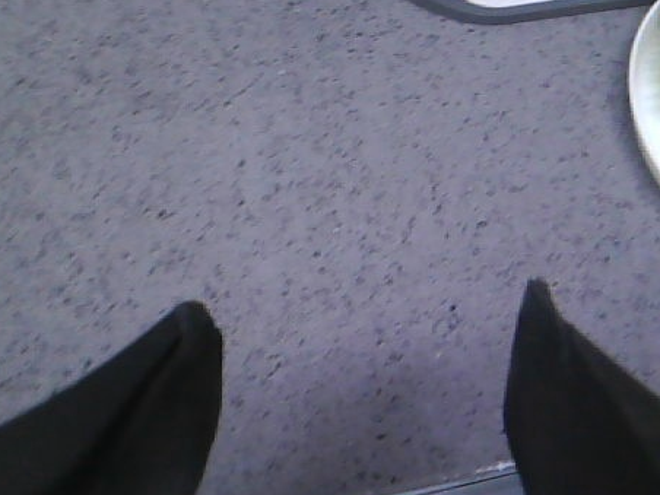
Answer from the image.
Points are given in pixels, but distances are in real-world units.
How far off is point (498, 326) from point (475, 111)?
~4.0 inches.
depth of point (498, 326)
~11.3 inches.
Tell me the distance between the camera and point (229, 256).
~11.9 inches.
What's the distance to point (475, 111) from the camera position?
~12.9 inches.
